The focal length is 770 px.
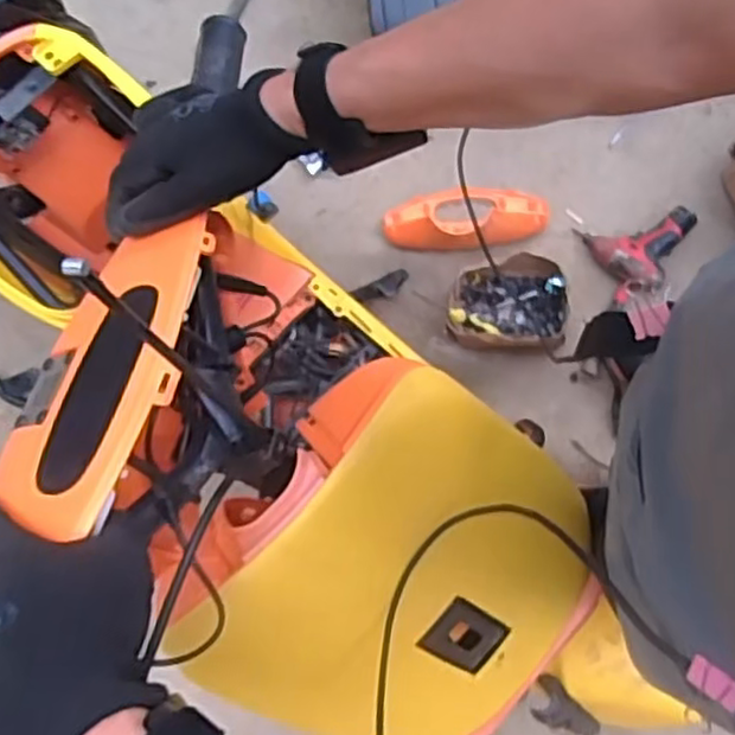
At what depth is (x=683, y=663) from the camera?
404mm

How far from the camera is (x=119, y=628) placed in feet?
1.188

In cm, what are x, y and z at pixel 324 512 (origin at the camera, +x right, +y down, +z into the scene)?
(-2.2, 8.7, 54.4)

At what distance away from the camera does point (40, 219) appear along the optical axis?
1166 mm

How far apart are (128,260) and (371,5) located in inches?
43.47

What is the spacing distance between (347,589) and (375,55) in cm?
36.3

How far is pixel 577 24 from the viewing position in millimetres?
331

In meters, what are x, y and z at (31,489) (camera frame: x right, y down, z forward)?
(-0.163, 0.052, 0.433)

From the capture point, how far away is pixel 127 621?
36.6cm

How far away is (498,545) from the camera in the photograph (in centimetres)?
64.9

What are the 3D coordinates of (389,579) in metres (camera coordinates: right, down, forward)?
(0.023, 0.141, 0.593)

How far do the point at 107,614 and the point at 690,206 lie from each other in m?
1.283

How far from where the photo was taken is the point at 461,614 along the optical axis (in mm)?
666

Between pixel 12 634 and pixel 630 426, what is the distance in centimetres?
35.6

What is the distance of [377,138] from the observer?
18.01 inches

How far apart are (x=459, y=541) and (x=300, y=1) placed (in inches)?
54.48

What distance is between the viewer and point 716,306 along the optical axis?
0.387 metres
